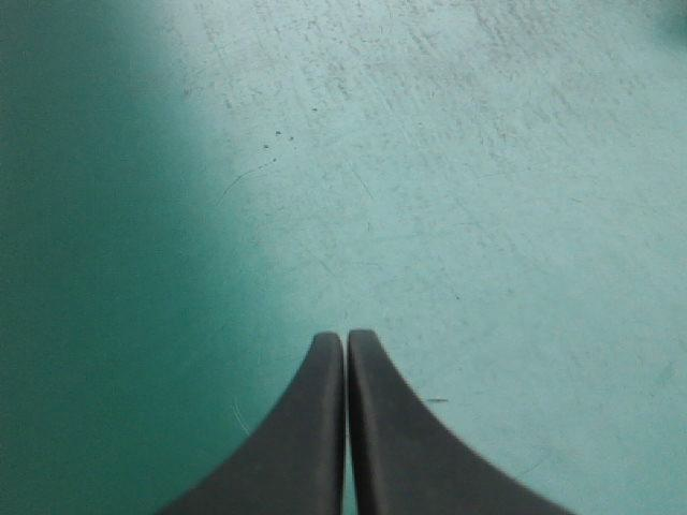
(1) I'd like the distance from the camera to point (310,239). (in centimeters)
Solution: Somewhere near 27.4 centimeters.
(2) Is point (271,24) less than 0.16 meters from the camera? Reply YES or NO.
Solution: NO
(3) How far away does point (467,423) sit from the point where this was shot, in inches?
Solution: About 8.7 inches.
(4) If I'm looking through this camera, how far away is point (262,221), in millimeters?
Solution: It's about 283 millimeters away.
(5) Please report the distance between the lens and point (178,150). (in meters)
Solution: Somewhere near 0.315 meters.
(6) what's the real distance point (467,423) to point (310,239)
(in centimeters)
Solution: Estimated: 11.4 centimeters.
